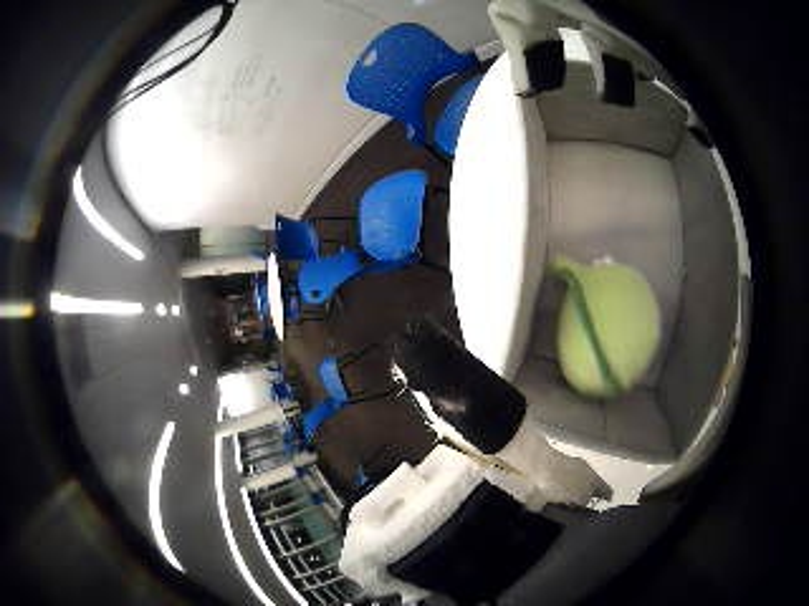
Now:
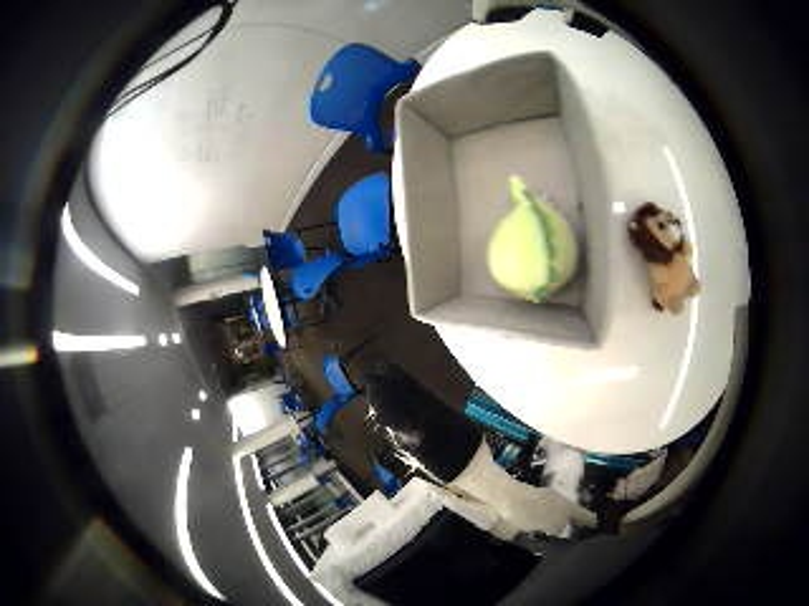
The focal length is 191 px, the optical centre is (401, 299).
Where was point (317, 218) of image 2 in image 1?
[336, 210]
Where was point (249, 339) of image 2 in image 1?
[248, 319]
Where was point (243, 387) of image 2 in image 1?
[237, 366]
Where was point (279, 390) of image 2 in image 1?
[271, 375]
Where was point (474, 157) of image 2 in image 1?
[577, 175]
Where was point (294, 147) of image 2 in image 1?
[321, 132]
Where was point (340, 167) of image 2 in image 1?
[366, 160]
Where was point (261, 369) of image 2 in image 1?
[257, 353]
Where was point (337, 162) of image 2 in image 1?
[364, 154]
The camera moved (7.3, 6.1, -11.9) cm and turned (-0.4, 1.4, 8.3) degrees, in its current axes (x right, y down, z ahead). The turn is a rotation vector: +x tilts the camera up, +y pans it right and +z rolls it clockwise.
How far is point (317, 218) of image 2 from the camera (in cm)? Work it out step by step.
Same point in image 1: (336, 210)
Lens distortion: too large to triangulate
Depth ≈ 236.4 cm
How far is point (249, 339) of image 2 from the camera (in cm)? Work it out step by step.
Same point in image 1: (248, 319)
Lens distortion: too large to triangulate
Depth ≈ 561.3 cm
